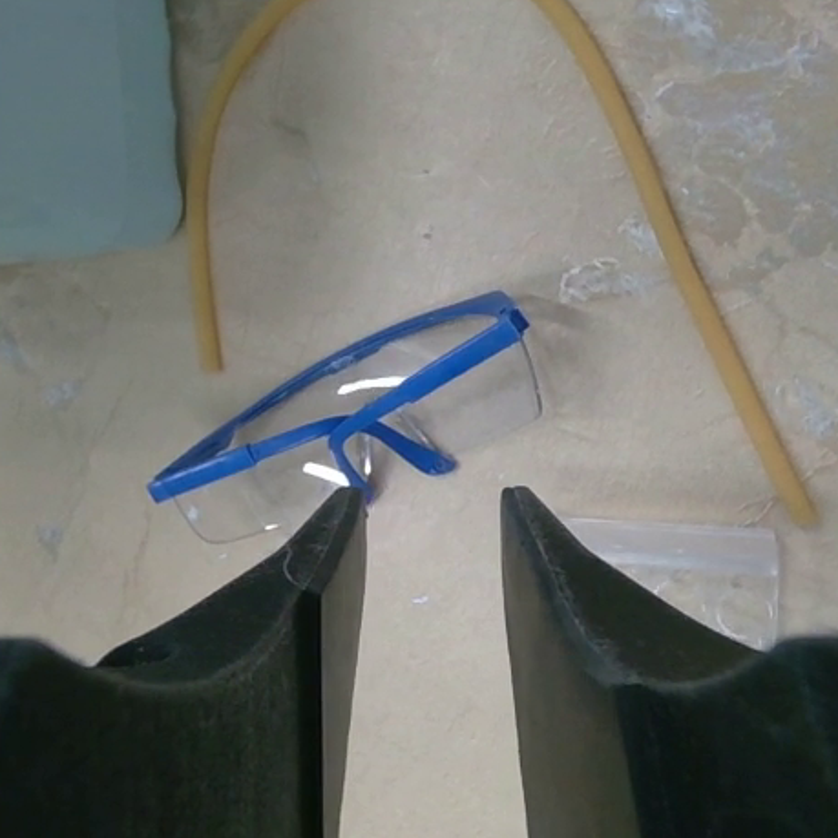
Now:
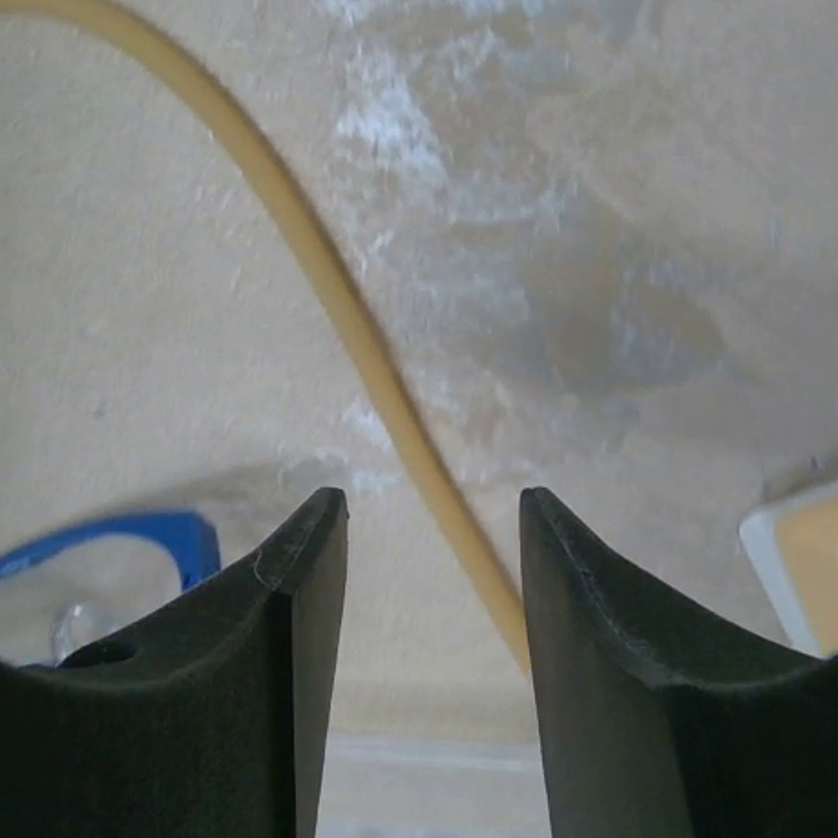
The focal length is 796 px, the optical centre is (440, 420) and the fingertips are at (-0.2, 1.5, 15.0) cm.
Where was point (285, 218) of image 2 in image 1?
[594, 76]
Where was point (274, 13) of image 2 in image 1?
out of view
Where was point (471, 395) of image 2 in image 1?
[724, 207]
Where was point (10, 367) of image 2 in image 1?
[367, 204]
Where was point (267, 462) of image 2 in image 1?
[553, 270]
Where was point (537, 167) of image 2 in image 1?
[787, 28]
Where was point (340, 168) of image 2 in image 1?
[636, 40]
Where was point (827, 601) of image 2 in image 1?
out of view
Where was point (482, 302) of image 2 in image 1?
[737, 132]
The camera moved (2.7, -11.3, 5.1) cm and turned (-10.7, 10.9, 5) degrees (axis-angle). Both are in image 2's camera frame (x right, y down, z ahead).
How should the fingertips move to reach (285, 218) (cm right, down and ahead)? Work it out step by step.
Match in image 1: (594, 76)
Lens distortion: small
Without the rotation = (594, 76) rotated by (10.7, -10.9, -5) degrees = (409, -118)
Parallax in y = -118 − 218 = -336 px
Pixels from centre = -118 − 420 = -538 px
Depth = (focal length × move down − pixels from centre × move ahead) / parallax = (796 × (-11.3) − (-538) × 5.1) / (-336) = (-8994.8 − (-2743.8)) / (-336) = -6251 / (-336) = 18.6 cm
Right of the camera = (x − centre x) × depth / focal length = (285 − 440) × 18.6 / 796 = -3.6 cm
Down from the camera = (y − centre y) × depth / focal length = (218 − 420) × 18.6 / 796 = -4.7 cm
From the fingertips = (right, down, depth) − fingertips = (-3.6, -4.7, 18.6) − (-0.2, 1.5, 15.0) = (-3.4, -6.2, 3.6) cm
If I closed now, would that point be between the fingertips? no
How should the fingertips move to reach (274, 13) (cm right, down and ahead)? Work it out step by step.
Match in image 1: out of view, so can't triangulate
Estimated depth ≈ 17.3 cm
Right of the camera = (x − centre x) × depth / focal length = (274 − 440) × 17.3 / 796 = -3.6 cm
Down from the camera = (y − centre y) × depth / focal length = (13 − 420) × 17.3 / 796 = -8.8 cm
From the fingertips = (right, down, depth) − fingertips = (-3.6, -8.8, 17.3) − (-0.2, 1.5, 15.0) = (-3.4, -10.3, 2.3) cm
If I closed now, would that point be between the fingertips? no
